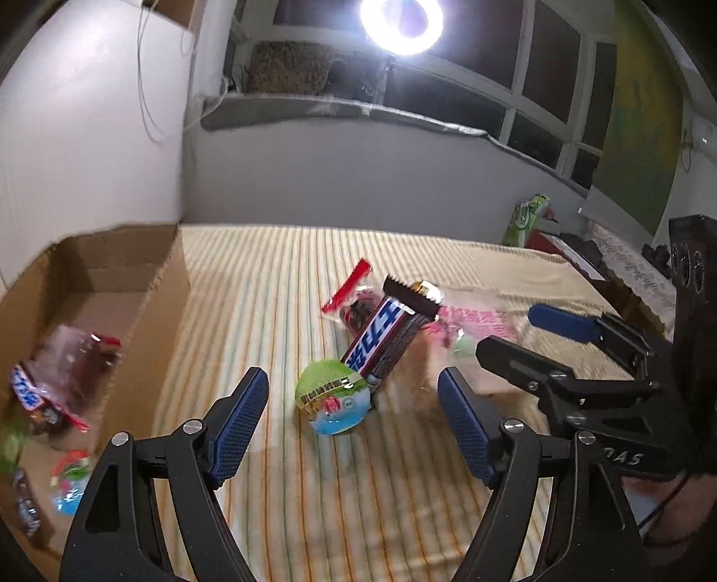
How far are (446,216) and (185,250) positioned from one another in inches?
30.65

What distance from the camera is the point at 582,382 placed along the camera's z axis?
82 mm

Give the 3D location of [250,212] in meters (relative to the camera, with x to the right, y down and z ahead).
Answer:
(-0.284, -0.236, 0.699)

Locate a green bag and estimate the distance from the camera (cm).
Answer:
(527, 220), 80.9 cm

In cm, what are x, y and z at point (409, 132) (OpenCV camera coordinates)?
(15.2, -44.8, 63.9)

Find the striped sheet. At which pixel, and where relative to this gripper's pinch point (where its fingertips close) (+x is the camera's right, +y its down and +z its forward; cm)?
(278, 286), offset (-6.5, -4.5, 10.5)

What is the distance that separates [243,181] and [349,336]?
0.622 meters

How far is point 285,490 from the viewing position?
0.108 meters

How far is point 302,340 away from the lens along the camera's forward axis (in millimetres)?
192

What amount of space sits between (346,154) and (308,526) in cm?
73.8

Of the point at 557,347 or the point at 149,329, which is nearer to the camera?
the point at 149,329

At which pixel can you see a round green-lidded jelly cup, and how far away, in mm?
(334, 395), 139 mm

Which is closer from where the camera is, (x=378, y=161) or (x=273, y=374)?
(x=273, y=374)

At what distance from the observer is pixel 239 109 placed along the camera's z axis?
0.521m

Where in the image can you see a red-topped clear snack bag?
(350, 297)

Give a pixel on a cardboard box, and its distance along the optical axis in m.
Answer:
[148, 295], 0.112 m

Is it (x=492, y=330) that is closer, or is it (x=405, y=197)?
(x=492, y=330)

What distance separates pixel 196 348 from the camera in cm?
16.7

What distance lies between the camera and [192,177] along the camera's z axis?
1.955 ft

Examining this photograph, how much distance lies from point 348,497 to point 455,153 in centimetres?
84.2

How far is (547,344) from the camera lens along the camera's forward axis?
22.9 centimetres

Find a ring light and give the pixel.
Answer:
(400, 24)

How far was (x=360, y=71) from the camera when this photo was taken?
101.0 cm
